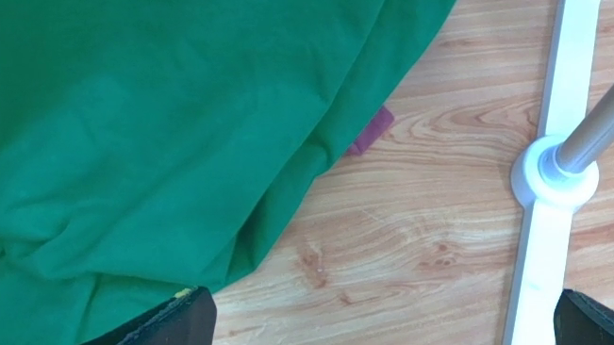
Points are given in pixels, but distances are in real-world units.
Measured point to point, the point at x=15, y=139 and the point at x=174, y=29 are 11.2 cm apart.
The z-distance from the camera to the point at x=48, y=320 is 37.6 cm.
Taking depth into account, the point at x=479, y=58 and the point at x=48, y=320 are 35.8 cm apart.
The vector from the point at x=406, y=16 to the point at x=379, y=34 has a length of 1.7 cm.
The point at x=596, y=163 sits 45.2 cm from the camera.
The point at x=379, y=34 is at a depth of 33.2 cm.
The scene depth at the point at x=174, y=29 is 31.0 cm.
